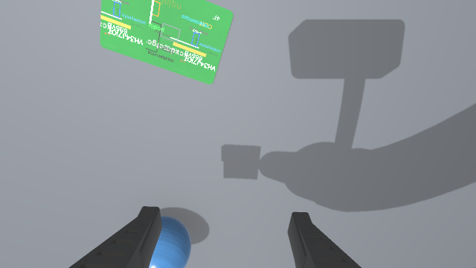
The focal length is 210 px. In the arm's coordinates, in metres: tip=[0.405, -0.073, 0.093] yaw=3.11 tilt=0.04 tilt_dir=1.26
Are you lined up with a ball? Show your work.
Ball: pixel (172, 245)
Going straight down, the gripper lands at: (230, 139)
Gap right in the image: about -0.050 m
Gap up in the image: about -0.094 m
Image right, in the arm's axes = (cos(yaw), sin(yaw)) = (cos(3.11), sin(3.11)) = (-1.000, 0.032)
Image up, in the arm's axes = (-sin(yaw), cos(yaw)) = (-0.032, -1.000)
Move = gap right * image right + gap up * image up = -0.050 * (-1.000, 0.032) + (-0.094) * (-0.032, -1.000) = (0.053, 0.092) m
Target = tip + move = (0.405, -0.073) + (0.053, 0.092) = (0.458, 0.019) m
Length of the move = sqrt(0.053^2 + 0.092^2) = 0.106 m
Lined up (within 0.02 m)? 0.106 >= 0.02, so no
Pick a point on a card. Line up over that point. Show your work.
Card: pixel (168, 33)
Going straight down, the gripper lands at: (230, 139)
Gap right in the image: about -0.049 m
Gap up in the image: about 0.086 m
Image right, in the arm's axes = (cos(yaw), sin(yaw)) = (cos(3.11), sin(3.11)) = (-1.000, 0.032)
Image up, in the arm's axes = (-sin(yaw), cos(yaw)) = (-0.032, -1.000)
Move = gap right * image right + gap up * image up = -0.049 * (-1.000, 0.032) + 0.086 * (-0.032, -1.000) = (0.046, -0.088) m
Target = tip + move = (0.405, -0.073) + (0.046, -0.088) = (0.451, -0.161) m
Length of the move = sqrt(0.046^2 + (-0.088)^2) = 0.099 m
Lined up before moving (within 0.02 m)? 0.099 >= 0.02, so no
